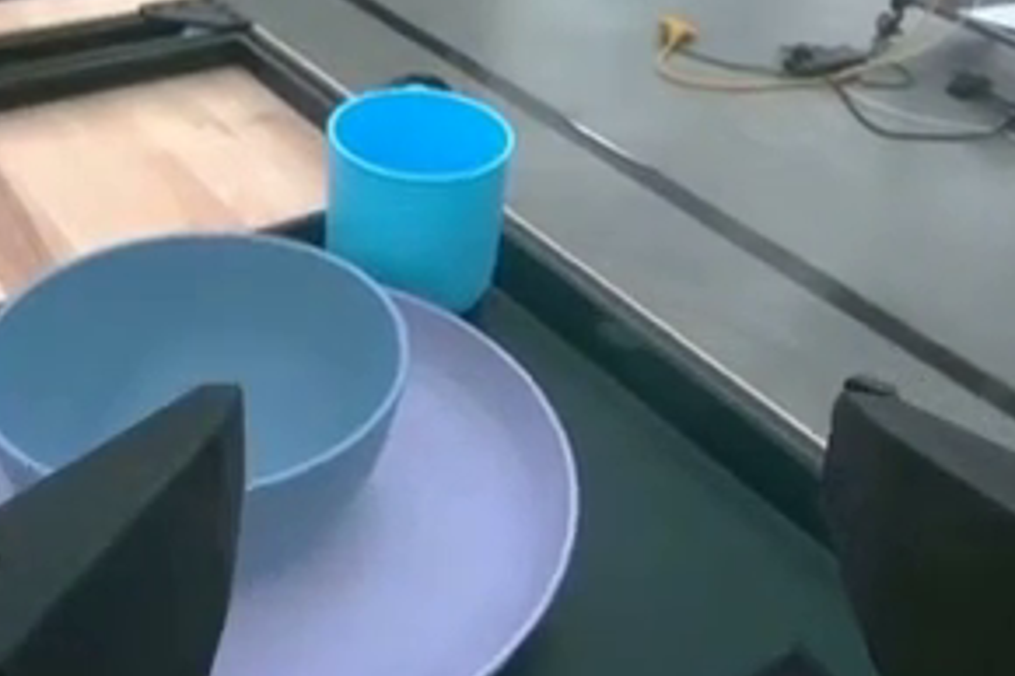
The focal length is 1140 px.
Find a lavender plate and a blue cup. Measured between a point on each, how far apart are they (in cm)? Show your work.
Lavender plate: at (386, 621), depth ≈ 39.4 cm
Blue cup: at (414, 138), depth ≈ 56.9 cm
Gap in the image plane ≈ 18.1 cm
Depth gap = 56.9 - 39.4 = 17.5 cm
Straight-line distance = √(gap in the image plane² + depth gap²) = √(18.1² + 17.5²) = 25.2 cm
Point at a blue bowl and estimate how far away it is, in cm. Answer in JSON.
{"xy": [176, 313], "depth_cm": 46.1}
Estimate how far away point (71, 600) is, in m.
0.066
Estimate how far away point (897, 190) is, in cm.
252.7
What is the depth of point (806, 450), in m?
0.474
